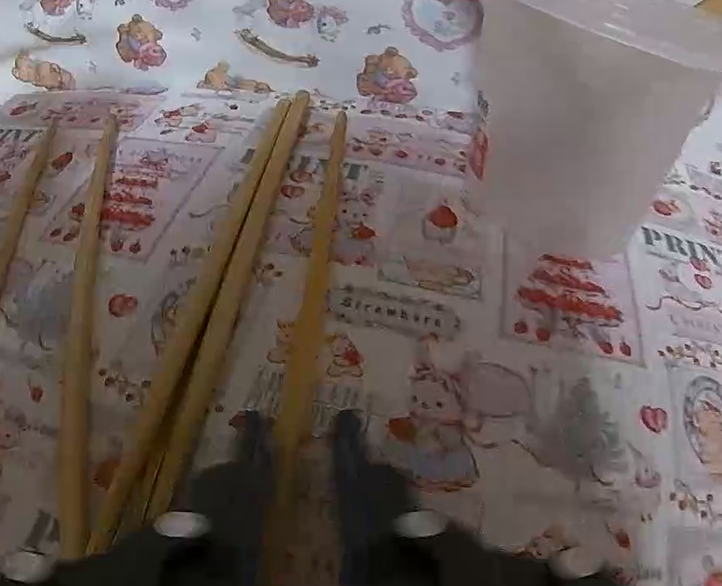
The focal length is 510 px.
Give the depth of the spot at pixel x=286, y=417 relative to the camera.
13.4 cm
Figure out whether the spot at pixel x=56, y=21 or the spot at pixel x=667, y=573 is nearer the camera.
the spot at pixel x=667, y=573
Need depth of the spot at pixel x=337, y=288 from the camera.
16.5 cm
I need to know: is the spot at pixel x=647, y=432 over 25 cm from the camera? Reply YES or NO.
NO
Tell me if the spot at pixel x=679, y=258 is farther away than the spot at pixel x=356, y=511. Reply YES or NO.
YES
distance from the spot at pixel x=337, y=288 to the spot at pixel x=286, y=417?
4.8 cm
